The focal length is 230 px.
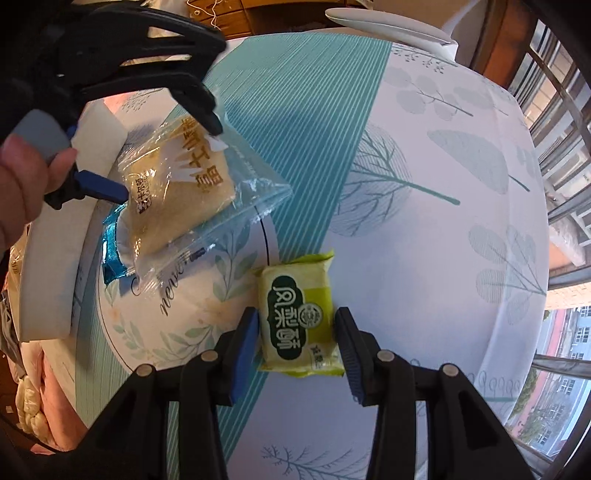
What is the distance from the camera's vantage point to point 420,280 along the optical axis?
0.410 ft

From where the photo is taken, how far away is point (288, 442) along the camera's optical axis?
0.113m

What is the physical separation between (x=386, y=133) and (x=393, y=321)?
14.0 centimetres

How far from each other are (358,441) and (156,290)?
0.606 ft

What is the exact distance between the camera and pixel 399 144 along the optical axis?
14.7 centimetres

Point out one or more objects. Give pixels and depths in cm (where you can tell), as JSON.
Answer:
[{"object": "barred window", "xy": [554, 92]}, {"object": "green snack", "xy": [297, 321], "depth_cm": 10.8}, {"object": "leaf-printed tablecloth", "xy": [424, 155], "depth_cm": 14.2}, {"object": "white chair", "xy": [388, 27]}, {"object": "wooden cabinet", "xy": [266, 14]}]

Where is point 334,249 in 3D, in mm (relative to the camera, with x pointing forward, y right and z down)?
(138, 24, -3)

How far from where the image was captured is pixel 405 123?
151 mm

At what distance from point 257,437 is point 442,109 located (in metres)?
0.315

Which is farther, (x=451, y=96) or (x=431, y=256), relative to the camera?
(x=451, y=96)

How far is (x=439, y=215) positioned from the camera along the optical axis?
0.430 ft

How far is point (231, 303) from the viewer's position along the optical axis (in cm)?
14.1

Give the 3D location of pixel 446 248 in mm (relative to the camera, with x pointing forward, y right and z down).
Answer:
(126, 99, -4)

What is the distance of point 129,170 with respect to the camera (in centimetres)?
14.2

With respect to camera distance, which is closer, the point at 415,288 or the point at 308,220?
the point at 415,288

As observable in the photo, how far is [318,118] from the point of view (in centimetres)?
16.5

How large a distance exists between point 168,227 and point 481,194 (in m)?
0.233
